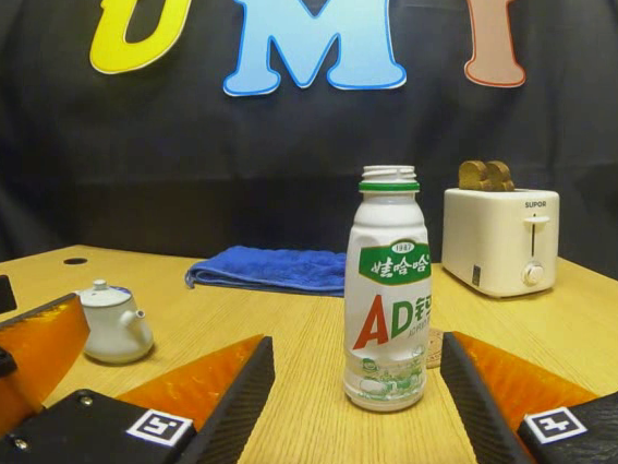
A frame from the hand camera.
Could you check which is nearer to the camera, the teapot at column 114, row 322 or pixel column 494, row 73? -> teapot at column 114, row 322
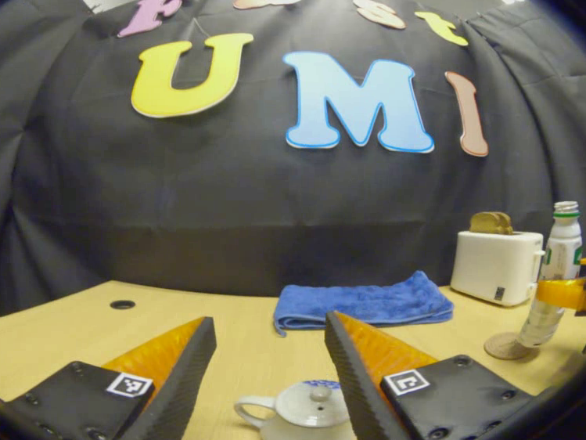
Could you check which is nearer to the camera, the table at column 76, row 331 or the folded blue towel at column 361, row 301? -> table
